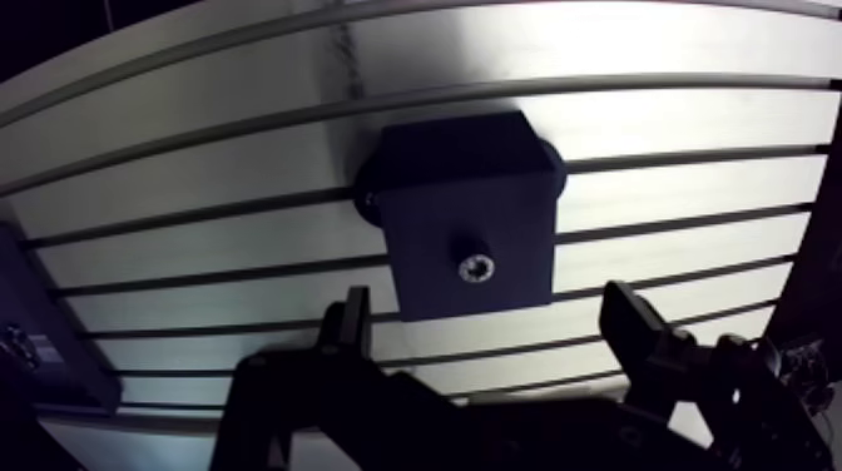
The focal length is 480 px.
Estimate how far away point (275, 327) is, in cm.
34.1
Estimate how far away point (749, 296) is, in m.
0.323
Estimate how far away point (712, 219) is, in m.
0.285
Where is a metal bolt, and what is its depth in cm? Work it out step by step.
Position in the image: (478, 266)
Opposite edges: (459, 268), (494, 268)
Size in pixels = 494 - 459 = 35 px
Physical size: about 1.5 cm
Distance = focal length * physical size / size in pixels = 480 * 1.5 / 35 = 20.6 cm
